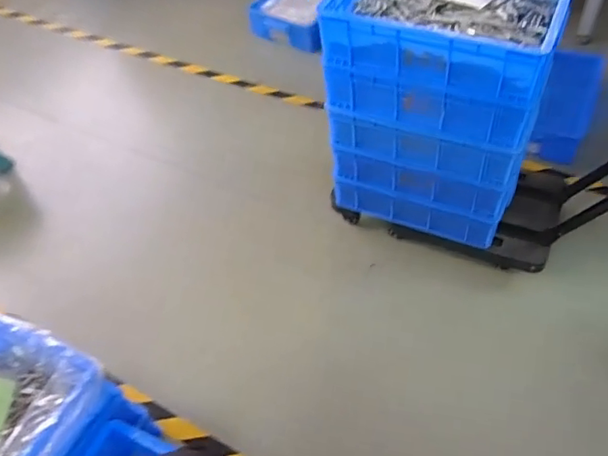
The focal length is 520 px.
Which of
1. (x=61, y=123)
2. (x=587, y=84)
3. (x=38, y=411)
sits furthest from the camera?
(x=61, y=123)

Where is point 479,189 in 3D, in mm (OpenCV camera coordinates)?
(358, -77, 1020)

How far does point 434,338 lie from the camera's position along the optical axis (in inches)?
45.46

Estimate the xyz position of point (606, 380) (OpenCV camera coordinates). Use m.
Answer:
(0.569, 0.286, 0.910)

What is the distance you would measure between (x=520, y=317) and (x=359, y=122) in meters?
0.583

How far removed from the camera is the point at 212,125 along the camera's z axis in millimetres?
1728

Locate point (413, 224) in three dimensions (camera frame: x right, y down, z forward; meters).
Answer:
(0.262, -0.006, 1.202)

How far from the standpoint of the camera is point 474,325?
46.17 inches

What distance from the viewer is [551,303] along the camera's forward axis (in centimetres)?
113.6

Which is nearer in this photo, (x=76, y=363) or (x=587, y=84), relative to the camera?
(x=76, y=363)

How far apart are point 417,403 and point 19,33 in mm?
1986

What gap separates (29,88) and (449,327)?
168.6 cm

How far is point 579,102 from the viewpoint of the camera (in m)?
1.427

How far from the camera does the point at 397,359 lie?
1157 millimetres

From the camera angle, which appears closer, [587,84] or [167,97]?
[587,84]

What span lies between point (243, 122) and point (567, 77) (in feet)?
3.318

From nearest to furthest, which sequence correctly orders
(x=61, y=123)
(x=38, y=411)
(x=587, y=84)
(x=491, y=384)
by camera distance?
(x=38, y=411) < (x=491, y=384) < (x=587, y=84) < (x=61, y=123)

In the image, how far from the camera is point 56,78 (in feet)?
6.465

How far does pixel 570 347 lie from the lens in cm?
106.7

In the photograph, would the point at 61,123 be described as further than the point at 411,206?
Yes

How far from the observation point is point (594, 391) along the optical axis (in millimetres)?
921

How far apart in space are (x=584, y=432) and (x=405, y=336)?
16.20 inches

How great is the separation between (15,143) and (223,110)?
673 mm
